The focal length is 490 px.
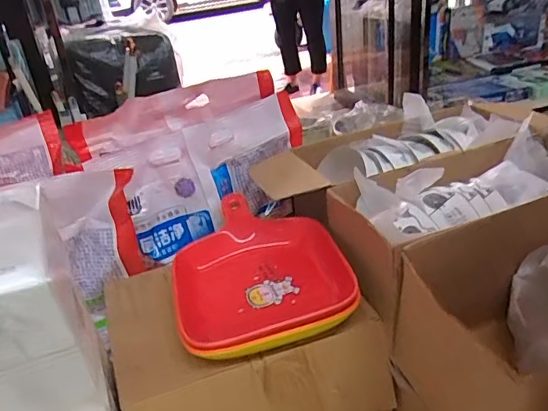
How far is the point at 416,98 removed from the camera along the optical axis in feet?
2.067

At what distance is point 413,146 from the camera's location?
569mm

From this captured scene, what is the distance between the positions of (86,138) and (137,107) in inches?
3.15

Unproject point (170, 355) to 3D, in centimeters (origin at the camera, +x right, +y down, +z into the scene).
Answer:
(-8.9, 12.8, 42.3)

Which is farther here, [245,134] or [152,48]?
[152,48]

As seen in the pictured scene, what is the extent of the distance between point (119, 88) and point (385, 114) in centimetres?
121.4

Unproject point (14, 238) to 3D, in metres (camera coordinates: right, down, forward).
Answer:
(-0.139, 0.018, 0.265)

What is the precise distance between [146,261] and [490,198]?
372 mm

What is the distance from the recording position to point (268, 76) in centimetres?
67.4

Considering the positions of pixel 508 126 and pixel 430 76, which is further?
pixel 430 76

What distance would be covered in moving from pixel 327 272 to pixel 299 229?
2.85 inches

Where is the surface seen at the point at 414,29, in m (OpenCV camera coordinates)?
(0.643, -0.806, 2.265)

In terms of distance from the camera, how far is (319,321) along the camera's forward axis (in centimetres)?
39.8

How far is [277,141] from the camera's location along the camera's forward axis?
2.006 feet

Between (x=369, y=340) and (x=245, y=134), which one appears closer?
(x=369, y=340)

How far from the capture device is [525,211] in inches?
15.63

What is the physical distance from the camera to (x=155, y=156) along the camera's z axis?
1.759ft

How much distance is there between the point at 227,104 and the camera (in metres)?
0.690

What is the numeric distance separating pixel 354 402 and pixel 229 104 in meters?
0.423

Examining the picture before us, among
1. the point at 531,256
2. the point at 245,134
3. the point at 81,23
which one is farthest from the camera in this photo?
the point at 81,23

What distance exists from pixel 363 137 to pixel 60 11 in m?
2.173

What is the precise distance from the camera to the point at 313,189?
487mm

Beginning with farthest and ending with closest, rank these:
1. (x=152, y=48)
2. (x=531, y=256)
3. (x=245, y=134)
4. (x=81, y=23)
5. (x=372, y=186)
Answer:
(x=81, y=23) > (x=152, y=48) > (x=245, y=134) > (x=372, y=186) > (x=531, y=256)
